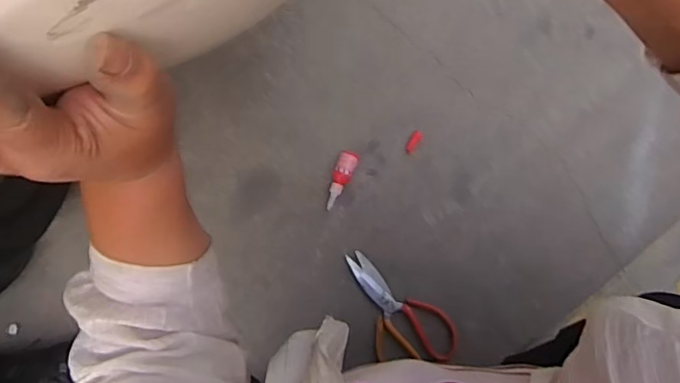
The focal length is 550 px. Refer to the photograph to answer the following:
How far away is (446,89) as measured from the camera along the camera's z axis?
850 millimetres

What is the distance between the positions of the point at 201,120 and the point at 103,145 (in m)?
0.60

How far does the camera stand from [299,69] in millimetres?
838

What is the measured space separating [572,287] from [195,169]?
59.5 centimetres

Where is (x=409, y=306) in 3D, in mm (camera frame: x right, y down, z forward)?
(102, 169, 812)

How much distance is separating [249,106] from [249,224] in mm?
176

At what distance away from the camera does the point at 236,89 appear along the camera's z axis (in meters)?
0.82

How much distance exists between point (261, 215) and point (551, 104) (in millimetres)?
477

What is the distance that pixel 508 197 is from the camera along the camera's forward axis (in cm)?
83.0

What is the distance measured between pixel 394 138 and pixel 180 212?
0.54m

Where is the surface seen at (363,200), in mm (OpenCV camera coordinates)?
(35, 13, 818)

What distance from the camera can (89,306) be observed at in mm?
347

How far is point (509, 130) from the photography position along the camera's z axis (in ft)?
2.76

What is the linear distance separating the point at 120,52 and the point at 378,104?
0.66 meters

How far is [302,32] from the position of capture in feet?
2.76

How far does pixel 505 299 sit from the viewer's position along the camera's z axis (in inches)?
31.88

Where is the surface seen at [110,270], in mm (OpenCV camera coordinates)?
(-141, 48, 338)

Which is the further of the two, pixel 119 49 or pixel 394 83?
pixel 394 83

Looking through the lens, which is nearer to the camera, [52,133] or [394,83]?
[52,133]

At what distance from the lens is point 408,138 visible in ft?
2.70

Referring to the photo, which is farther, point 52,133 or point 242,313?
point 242,313
